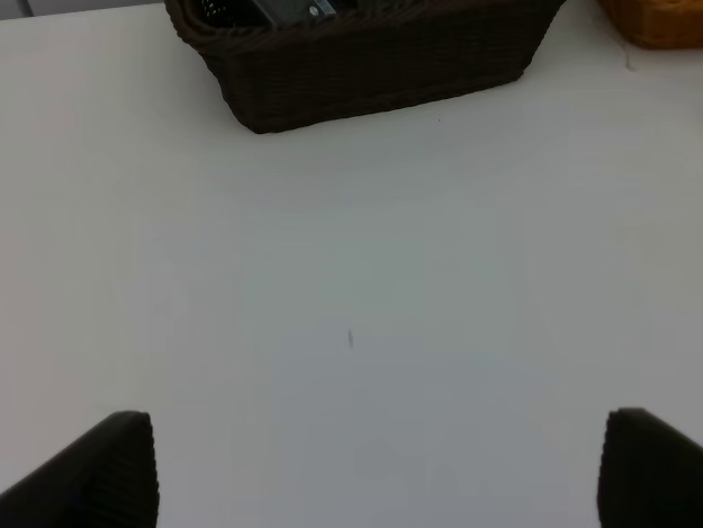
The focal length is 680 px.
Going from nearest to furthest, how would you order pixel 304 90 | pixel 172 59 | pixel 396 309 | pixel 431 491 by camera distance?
pixel 431 491, pixel 396 309, pixel 304 90, pixel 172 59

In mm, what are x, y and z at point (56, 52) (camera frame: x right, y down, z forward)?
(-256, -184, 603)

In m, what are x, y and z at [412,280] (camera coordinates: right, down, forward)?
(0.041, 0.011, 0.461)

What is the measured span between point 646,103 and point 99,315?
45.5 cm

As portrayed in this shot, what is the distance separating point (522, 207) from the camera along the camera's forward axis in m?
0.500

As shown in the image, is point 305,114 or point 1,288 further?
point 305,114

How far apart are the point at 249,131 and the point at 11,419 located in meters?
0.270

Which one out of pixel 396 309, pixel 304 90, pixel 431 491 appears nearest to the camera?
pixel 431 491

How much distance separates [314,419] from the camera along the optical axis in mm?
402

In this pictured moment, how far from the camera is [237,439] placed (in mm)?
394

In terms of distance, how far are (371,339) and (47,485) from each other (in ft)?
1.129

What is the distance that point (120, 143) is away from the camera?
1.762 ft

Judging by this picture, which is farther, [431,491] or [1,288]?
[1,288]

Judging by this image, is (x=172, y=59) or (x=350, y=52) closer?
(x=350, y=52)

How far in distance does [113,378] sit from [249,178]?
17.9cm

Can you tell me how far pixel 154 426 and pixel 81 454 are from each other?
1.028 feet

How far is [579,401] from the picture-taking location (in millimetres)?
408

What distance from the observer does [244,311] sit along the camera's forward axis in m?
0.446

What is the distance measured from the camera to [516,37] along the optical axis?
524mm

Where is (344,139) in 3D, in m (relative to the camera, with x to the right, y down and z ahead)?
(-0.005, -0.099, 0.541)

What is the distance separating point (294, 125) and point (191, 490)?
11.42 inches

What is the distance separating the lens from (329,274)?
0.464 meters

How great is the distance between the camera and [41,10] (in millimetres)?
671
